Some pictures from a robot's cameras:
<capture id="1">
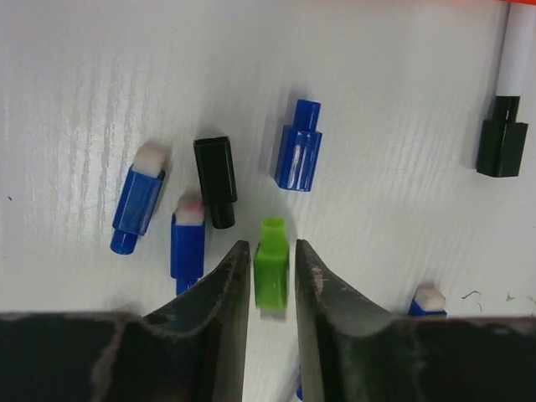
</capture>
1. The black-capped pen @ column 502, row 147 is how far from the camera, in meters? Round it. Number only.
0.15
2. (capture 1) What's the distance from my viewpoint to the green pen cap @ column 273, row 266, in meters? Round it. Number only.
0.13
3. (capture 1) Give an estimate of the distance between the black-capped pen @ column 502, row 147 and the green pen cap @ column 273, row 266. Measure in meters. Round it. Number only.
0.11
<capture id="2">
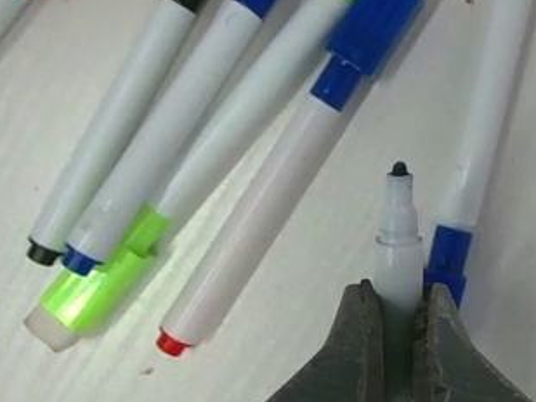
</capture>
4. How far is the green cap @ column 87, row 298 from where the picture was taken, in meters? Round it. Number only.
0.18
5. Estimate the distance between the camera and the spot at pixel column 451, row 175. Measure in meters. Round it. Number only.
0.17
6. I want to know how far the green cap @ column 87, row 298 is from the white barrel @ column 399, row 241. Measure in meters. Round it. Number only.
0.09
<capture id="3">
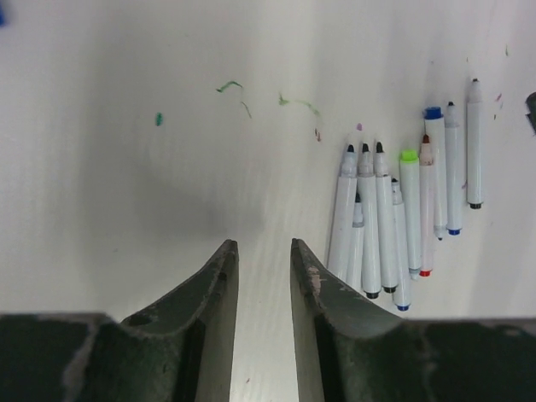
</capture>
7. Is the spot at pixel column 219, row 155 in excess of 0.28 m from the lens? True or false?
false
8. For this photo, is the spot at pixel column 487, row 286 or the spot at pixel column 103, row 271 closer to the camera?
spot at pixel column 103, row 271
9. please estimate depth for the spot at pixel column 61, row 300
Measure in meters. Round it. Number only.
0.13
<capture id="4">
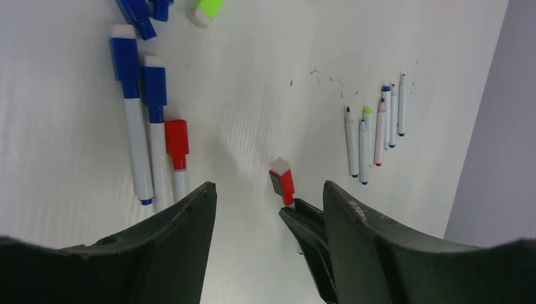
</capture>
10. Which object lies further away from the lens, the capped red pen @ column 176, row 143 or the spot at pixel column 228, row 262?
spot at pixel column 228, row 262
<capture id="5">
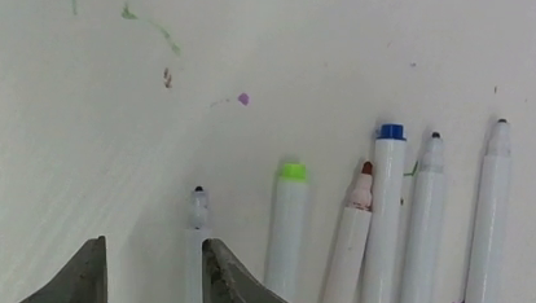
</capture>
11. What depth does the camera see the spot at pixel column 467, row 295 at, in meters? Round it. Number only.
0.21
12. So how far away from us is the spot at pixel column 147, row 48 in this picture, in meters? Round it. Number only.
0.18
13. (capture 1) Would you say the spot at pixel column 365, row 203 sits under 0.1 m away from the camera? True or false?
false
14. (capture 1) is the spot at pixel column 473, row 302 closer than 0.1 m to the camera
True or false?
false
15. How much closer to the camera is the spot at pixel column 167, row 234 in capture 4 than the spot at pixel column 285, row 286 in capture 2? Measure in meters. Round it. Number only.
0.11
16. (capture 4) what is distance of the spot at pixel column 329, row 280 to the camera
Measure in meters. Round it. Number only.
0.21
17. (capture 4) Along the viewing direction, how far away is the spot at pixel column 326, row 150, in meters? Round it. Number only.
0.30
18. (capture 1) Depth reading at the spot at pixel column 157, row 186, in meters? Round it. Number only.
0.13
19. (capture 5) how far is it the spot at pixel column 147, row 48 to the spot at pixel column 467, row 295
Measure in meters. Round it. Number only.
0.14
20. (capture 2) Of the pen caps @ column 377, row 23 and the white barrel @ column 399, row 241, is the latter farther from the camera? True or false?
false
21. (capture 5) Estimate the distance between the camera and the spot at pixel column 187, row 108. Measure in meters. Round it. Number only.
0.19
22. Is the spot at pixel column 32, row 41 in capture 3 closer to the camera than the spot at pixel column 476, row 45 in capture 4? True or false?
true
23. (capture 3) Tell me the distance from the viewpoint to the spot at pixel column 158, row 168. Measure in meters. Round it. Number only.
0.14
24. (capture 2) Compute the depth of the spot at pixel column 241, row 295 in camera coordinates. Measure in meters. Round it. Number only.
0.19
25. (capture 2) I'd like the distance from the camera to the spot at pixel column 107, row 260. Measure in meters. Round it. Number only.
0.18
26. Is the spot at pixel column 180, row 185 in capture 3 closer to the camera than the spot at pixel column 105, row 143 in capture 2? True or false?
true
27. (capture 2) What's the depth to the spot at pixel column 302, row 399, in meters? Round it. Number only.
0.09
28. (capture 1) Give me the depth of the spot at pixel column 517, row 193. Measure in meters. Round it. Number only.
0.17
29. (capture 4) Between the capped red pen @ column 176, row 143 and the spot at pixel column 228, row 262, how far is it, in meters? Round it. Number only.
0.13
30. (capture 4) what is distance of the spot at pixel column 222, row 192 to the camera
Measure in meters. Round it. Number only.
0.23
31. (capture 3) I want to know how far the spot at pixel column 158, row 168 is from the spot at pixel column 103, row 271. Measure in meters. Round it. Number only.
0.04
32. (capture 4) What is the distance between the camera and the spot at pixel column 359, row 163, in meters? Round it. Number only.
0.34
